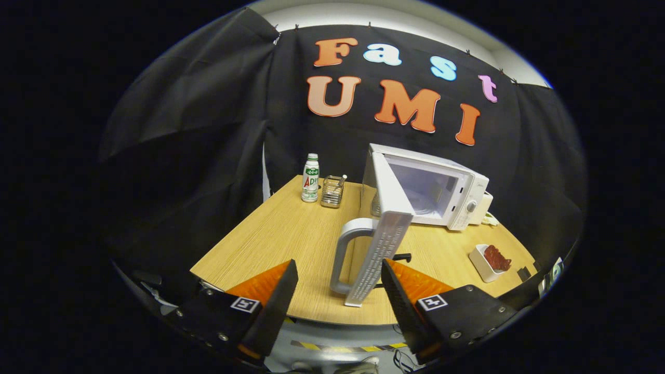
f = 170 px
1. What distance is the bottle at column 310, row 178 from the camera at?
21.0 inches
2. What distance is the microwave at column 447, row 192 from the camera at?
18.9 inches
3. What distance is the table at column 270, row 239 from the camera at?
15.8 inches
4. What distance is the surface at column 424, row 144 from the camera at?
30.8 inches
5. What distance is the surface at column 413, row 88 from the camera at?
25.8 inches
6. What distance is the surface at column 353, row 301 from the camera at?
8.9 inches
